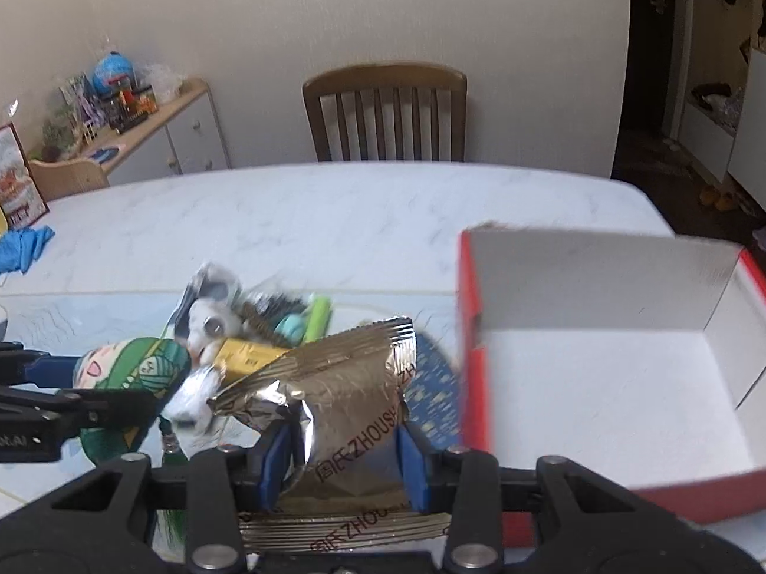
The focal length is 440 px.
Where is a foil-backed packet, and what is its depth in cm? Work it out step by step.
Location: (341, 384)
Endpoints: (306, 344), (349, 512)
Apparent span = sqrt((349 - 306)^2 + (512 - 344)^2) = 173 px
True span: about 5.7 cm
Depth = focal length * true span / apparent span = 440 * 5.7 / 173 = 14.5 cm
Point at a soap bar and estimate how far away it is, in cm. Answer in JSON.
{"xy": [239, 358], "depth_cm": 36.4}
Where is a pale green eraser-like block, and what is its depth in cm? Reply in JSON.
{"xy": [321, 307], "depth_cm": 42.1}
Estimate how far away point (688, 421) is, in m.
0.289
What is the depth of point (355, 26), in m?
1.016
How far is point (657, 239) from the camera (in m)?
0.295
